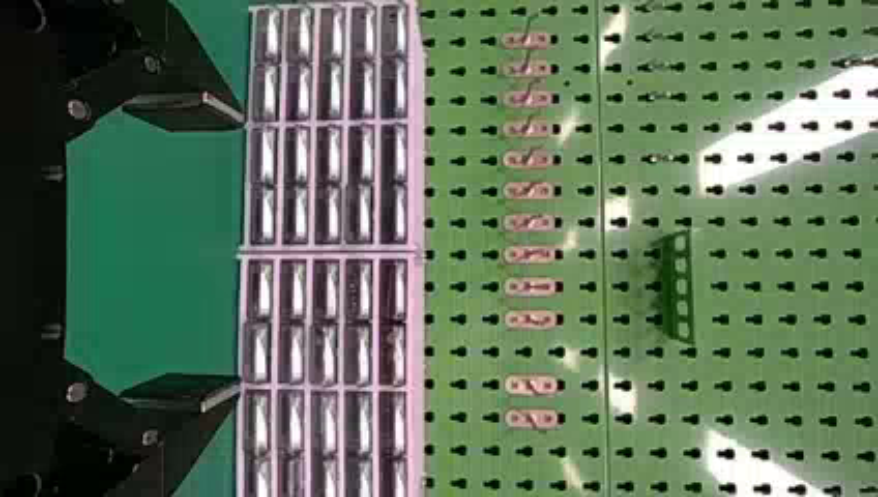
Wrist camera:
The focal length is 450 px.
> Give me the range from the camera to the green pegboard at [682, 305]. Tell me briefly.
About 656 mm.
